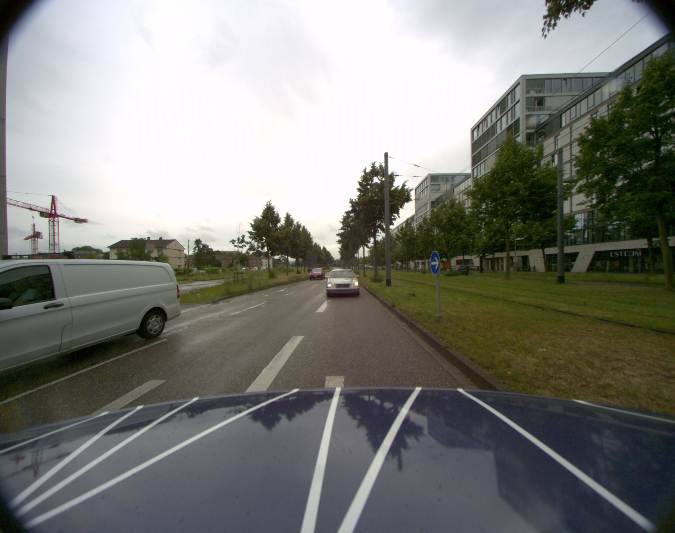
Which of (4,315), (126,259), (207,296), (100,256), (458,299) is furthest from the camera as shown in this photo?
(126,259)

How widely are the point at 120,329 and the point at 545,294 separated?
15506 millimetres

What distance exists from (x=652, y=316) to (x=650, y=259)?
73.3 feet

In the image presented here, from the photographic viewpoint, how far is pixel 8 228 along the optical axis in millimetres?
14414

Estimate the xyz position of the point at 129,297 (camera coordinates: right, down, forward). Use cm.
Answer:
(-449, 62, 508)

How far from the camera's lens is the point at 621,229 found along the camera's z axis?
19.7 meters

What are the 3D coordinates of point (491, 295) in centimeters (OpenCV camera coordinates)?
(708, 122, 1098)

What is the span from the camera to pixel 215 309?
420 inches

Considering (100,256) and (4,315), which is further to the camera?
(100,256)

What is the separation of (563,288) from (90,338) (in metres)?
20.2

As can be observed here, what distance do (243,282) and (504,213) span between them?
24433 millimetres

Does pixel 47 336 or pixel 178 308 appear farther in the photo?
pixel 178 308

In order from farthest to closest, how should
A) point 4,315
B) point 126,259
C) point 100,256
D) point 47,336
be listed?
point 126,259 → point 100,256 → point 47,336 → point 4,315

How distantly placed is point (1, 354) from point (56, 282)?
1198 millimetres

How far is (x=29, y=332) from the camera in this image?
138 inches

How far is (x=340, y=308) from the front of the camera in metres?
9.69

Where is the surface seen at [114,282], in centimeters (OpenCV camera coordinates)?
(-461, 27, 487)

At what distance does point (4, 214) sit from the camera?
46.6 ft

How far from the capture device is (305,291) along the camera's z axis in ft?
56.2

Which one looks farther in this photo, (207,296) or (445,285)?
(445,285)

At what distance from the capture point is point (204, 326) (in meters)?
7.26

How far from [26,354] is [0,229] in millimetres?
19122

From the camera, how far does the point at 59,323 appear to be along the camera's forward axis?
12.6ft
